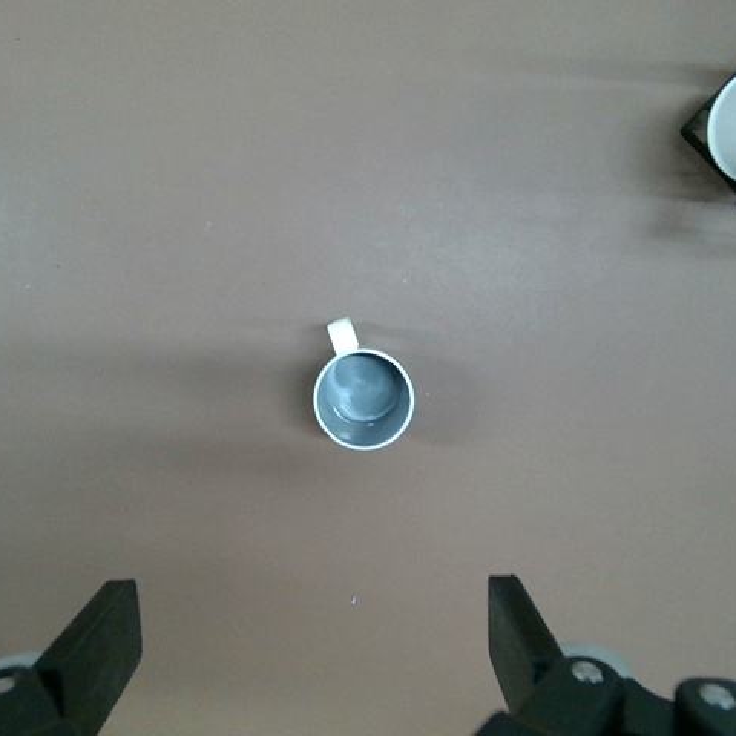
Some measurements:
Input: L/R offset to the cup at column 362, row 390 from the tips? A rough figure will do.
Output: Right by 2 centimeters
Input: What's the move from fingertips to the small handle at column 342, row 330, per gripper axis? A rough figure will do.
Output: Right by 0 centimeters, up by 5 centimeters and forward by 41 centimeters
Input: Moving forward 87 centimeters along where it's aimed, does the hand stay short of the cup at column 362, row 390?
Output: No
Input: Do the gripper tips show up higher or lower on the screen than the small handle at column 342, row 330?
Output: Lower
